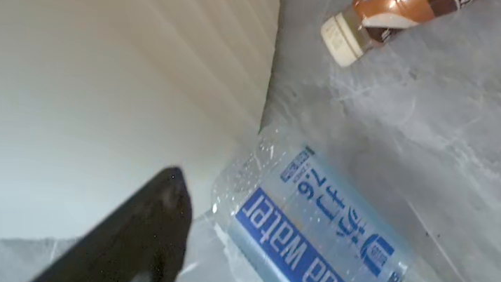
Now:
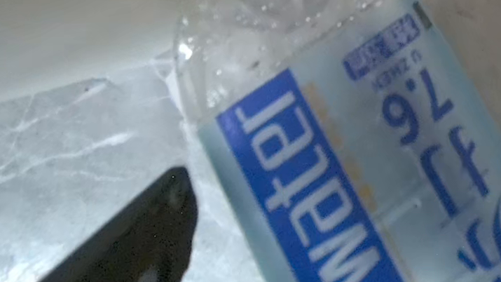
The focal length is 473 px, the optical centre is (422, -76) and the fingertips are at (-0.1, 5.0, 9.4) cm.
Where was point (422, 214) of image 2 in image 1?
[319, 223]
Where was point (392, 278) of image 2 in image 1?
[313, 252]
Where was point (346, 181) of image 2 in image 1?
[289, 221]
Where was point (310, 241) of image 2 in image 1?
[279, 249]
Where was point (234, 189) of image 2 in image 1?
[246, 238]
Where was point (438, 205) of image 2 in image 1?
[325, 217]
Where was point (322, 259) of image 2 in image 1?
[285, 254]
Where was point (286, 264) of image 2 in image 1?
[270, 260]
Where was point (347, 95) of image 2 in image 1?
[283, 188]
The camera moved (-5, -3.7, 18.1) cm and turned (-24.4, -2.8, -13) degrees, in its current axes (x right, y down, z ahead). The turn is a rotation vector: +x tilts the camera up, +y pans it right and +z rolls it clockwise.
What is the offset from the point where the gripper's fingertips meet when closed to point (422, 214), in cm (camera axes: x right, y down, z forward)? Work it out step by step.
In image 1: (319, 223)
Lens distortion: small, but non-square pixels can throw off triangulation
Depth ≈ 9.0 cm
Right of the camera ≈ 0.0 cm
Down from the camera ≈ 5.2 cm
From the fingertips = (right, down, depth) - fingertips = (0.0, 5.2, 9.0) - (-0.1, 5.0, 9.4) = (0.1, 0.2, -0.4) cm
Is that point where the fingertips would close? yes
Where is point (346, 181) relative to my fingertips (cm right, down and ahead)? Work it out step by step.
In image 1: (289, 221)
Lens distortion: small, but non-square pixels can throw off triangulation
Depth ≈ 8.9 cm
Right of the camera ≈ -1.4 cm
Down from the camera ≈ 4.6 cm
From the fingertips = (right, down, depth) - fingertips = (-1.4, 4.6, 8.9) - (-0.1, 5.0, 9.4) = (-1.3, -0.4, -0.5) cm
Is that point where the fingertips would close? yes
